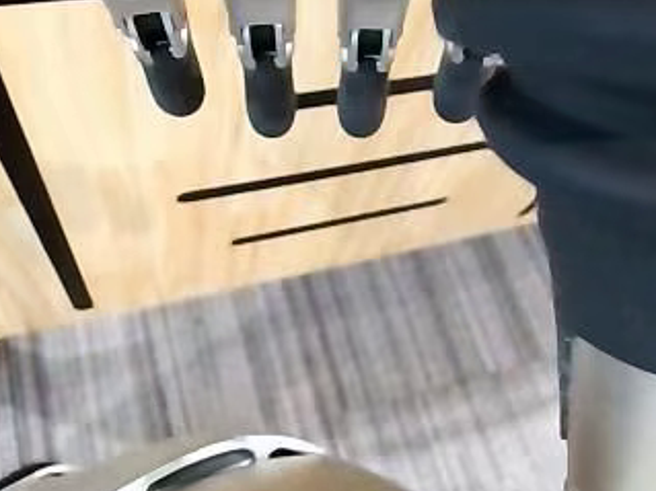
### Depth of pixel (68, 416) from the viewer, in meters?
Depth: 0.588 meters.

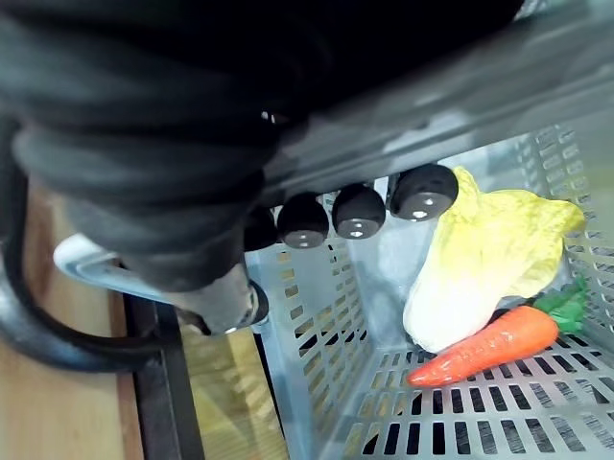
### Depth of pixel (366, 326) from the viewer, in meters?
Depth: 0.353 meters.

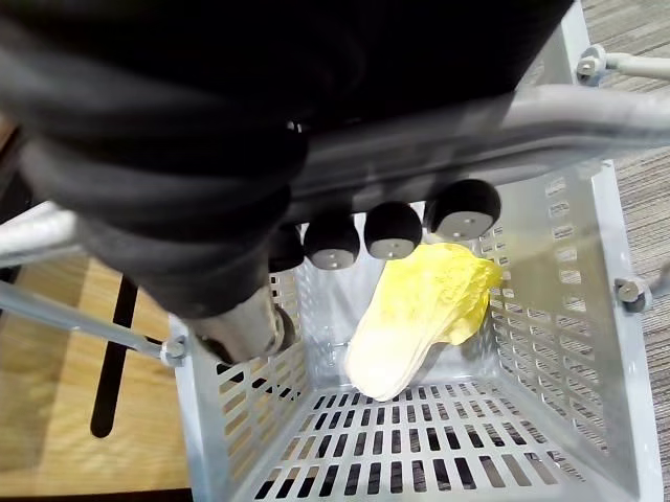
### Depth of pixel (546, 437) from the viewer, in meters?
Depth: 0.236 meters.

